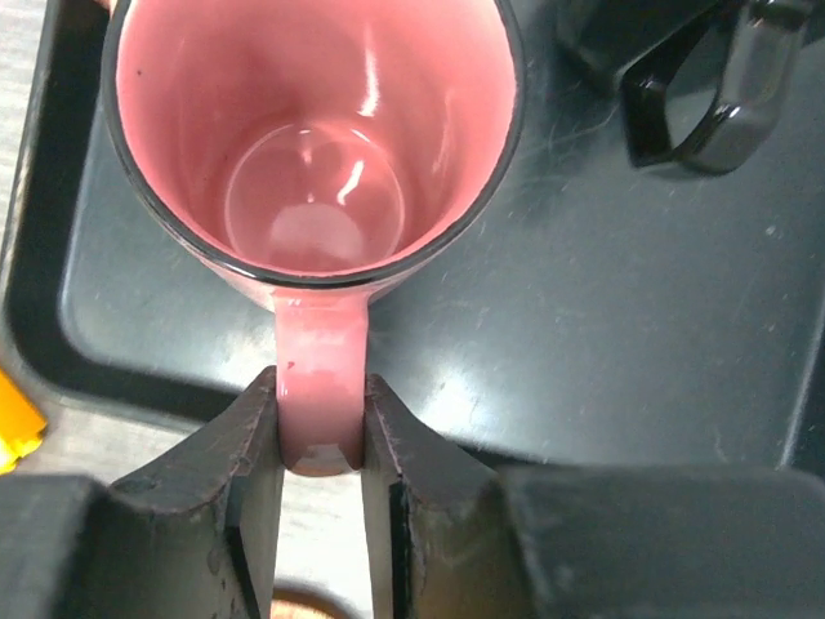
You're trying to reach the black tray near <630, 323>. Move left or right? -> right
Quick one: lateral offset from the jaws to the pink cup near <308, 168>? Give it in mm. A rough figure will do. -> 3 mm left
What forward advance puts the fingertips level with the pink cup near <308, 168>? Give it in mm. A rough figure will do. -> roughly 43 mm
